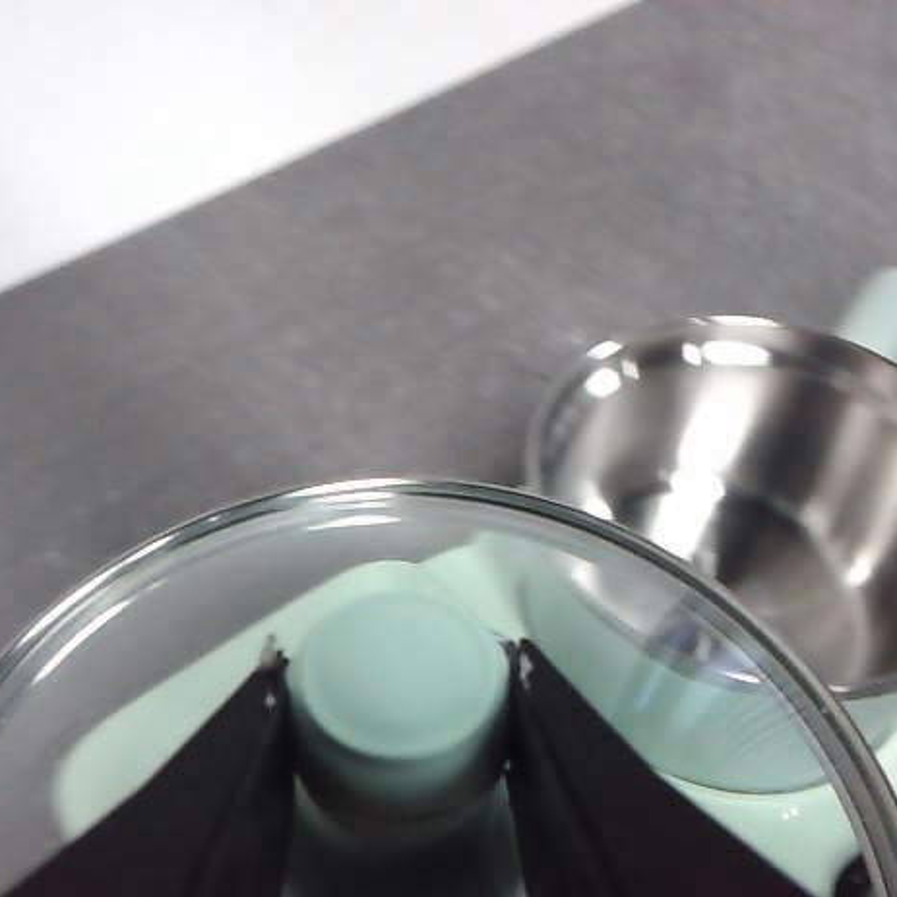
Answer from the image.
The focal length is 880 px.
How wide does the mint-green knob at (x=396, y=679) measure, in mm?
25 millimeters

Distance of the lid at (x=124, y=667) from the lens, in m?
0.168 meters

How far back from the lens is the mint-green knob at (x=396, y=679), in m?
0.111 meters

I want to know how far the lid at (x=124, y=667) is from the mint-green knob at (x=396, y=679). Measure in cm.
7.8 centimeters

